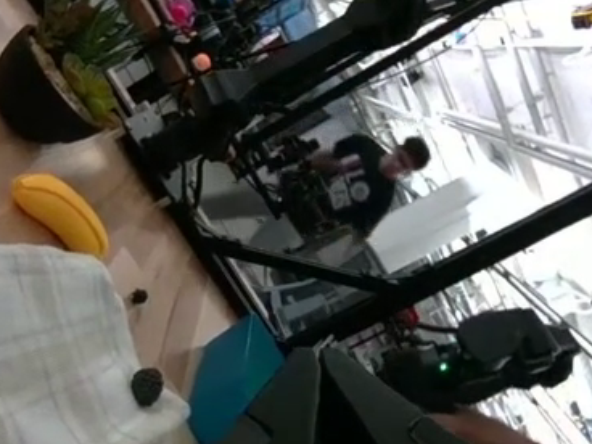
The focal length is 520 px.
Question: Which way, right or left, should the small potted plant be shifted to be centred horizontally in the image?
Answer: Right.

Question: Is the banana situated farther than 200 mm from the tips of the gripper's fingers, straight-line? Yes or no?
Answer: Yes.

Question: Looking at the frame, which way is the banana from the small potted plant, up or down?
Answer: Down.

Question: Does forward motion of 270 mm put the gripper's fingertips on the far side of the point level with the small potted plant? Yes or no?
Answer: No.

